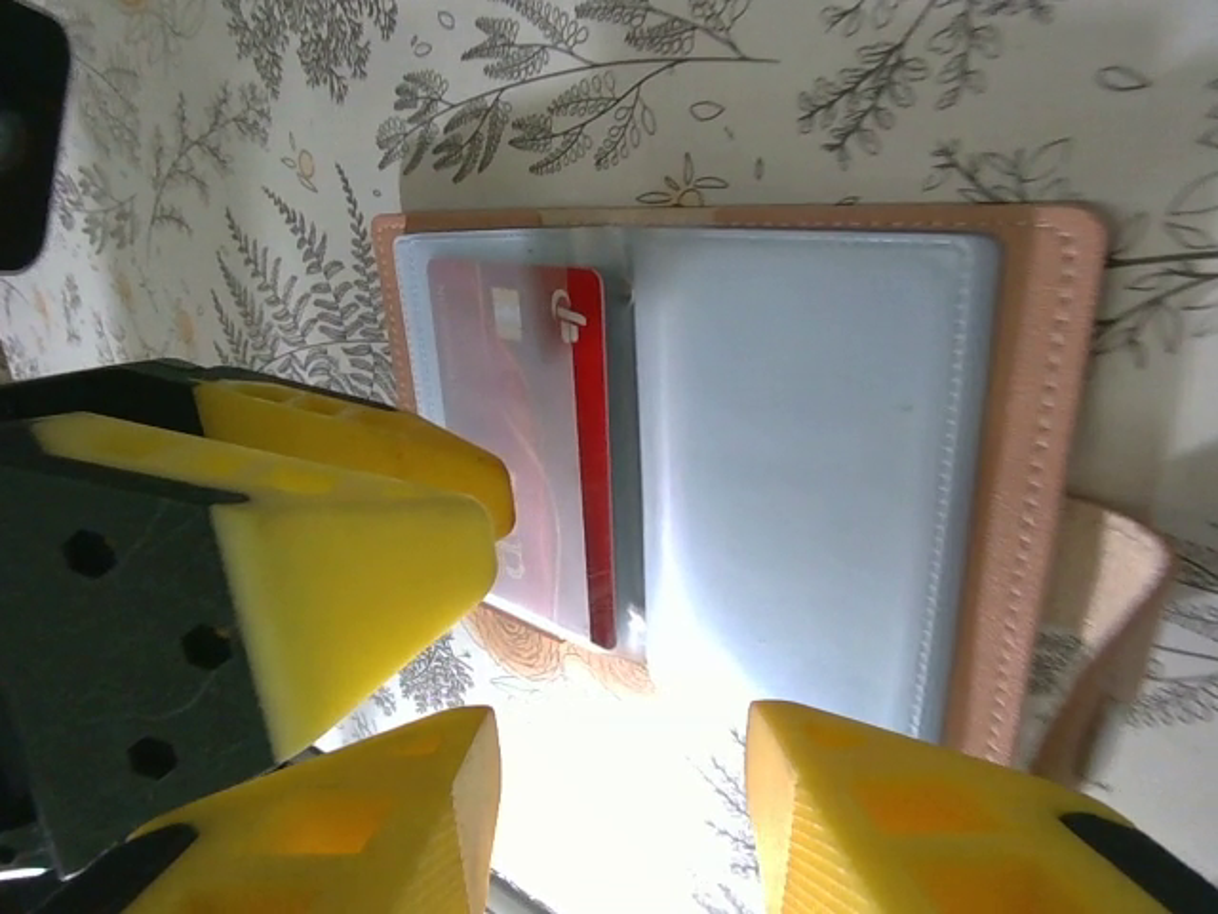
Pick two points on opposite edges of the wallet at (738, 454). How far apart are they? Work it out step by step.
Physical span ≈ 9.2 cm
Edge pixels: (738, 208), (738, 692)
Span in the image = 692 - 208 = 484 px
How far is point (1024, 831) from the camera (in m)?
0.060
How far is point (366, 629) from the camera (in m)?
0.101
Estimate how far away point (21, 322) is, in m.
0.456
